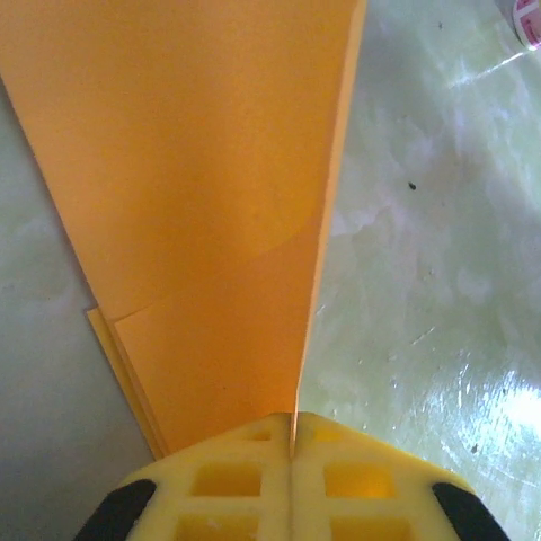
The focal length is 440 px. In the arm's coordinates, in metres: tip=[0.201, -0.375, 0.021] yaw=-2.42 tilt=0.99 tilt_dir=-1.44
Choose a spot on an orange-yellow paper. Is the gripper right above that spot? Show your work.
Orange-yellow paper: at (185, 123)
Where the gripper would land: (278, 407)
Gap right in the image ~ -0.028 m
Gap up in the image ~ 0.059 m
Image right, in the arm's axes = (cos(yaw), sin(yaw)) = (cos(-2.42), sin(-2.42)) = (-0.751, -0.661)
Image up, in the arm's axes = (-sin(yaw), cos(yaw)) = (0.661, -0.751)
Move = gap right * image right + gap up * image up = -0.028 * (-0.751, -0.661) + 0.059 * (0.661, -0.751) = (0.060, -0.026) m
New position = tip + move = (0.201, -0.375) + (0.060, -0.026) = (0.261, -0.401) m
Distance to move = sqrt(0.060**2 + (-0.026)**2) = 0.065 m
Lined up (within 0.02 m)? 0.065 >= 0.02, so no
